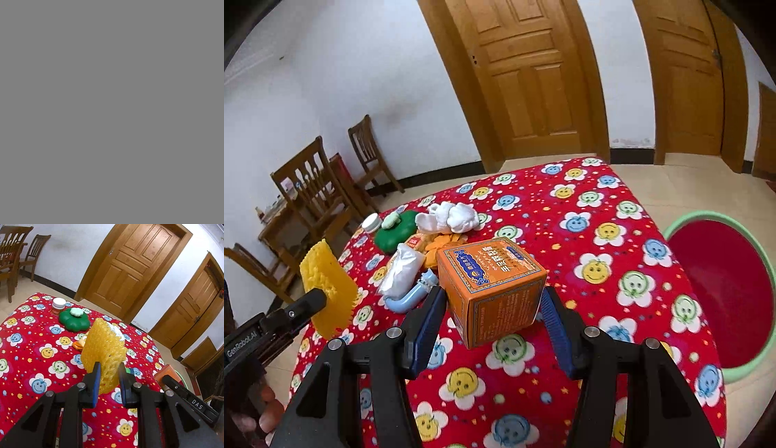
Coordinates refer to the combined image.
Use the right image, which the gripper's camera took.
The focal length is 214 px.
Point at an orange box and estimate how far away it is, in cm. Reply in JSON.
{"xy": [492, 286], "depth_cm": 9.8}
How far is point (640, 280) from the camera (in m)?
0.160
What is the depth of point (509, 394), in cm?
13.1
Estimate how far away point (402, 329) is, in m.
0.076
